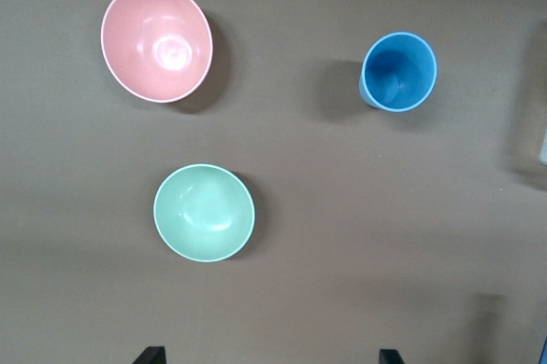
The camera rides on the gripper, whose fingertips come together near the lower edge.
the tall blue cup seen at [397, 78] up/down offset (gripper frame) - Up 22.2 centimetres.
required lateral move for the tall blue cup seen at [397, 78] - Right.
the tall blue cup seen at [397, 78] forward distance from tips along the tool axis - 35.8 centimetres.
